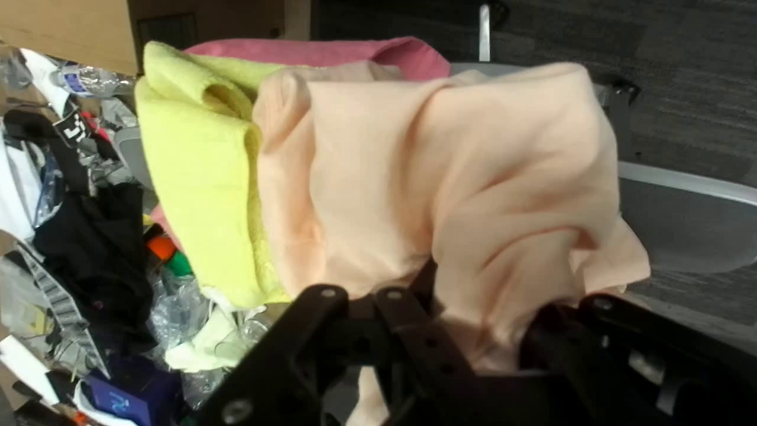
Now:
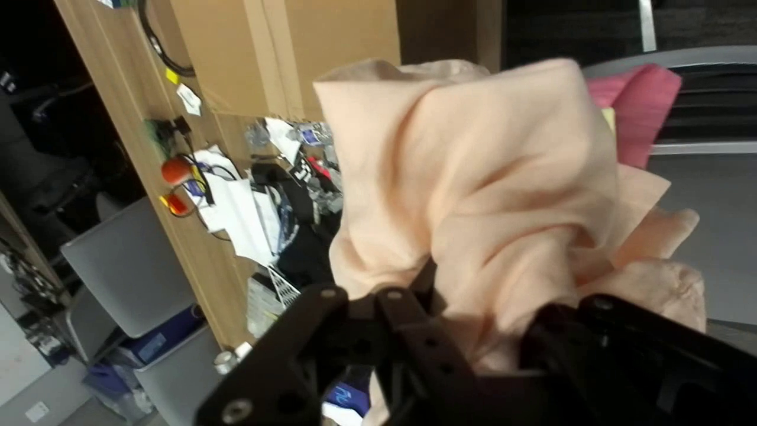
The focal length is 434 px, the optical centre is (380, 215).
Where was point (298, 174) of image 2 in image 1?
[69, 131]
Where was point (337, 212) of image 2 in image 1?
[118, 185]
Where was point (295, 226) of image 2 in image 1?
[62, 196]
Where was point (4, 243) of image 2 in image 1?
out of view
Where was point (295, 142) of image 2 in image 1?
[60, 88]
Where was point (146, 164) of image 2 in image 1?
out of view
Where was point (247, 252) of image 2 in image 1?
[2, 224]
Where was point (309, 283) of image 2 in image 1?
[68, 268]
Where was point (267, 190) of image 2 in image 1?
[25, 147]
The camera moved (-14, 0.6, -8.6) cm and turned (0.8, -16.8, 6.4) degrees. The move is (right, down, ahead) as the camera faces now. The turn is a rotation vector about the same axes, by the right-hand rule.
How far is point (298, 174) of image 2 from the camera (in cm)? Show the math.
Same point in image 1: (69, 131)
Lens distortion: small
With the camera's turn undone = (69, 131) rotated by (-0.8, 16.8, -6.4) degrees = (227, 172)
Parallax in x = 227 - 298 = -71 px
Pixels from centre = 227 - 380 = -153 px
Depth = (focal length · move right - pixels from centre · move ahead) / parallax = (434 · (-14) - (-153) · (-8.6)) / (-71) = (-6076 - 1315.8) / (-71) = -7391.8 / (-71) = 104.1 cm
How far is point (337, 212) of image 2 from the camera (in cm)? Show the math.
Same point in image 1: (118, 185)
Lens distortion: small
With the camera's turn undone = (118, 185) rotated by (-0.8, 16.8, -6.4) degrees = (268, 214)
Parallax in x = 268 - 337 = -69 px
Pixels from centre = 268 - 380 = -112 px
Depth = (focal length · move right - pixels from centre · move ahead) / parallax = (434 · (-14) - (-112) · (-8.6)) / (-69) = (-6076 - 963.2) / (-69) = -7039.2 / (-69) = 102.0 cm
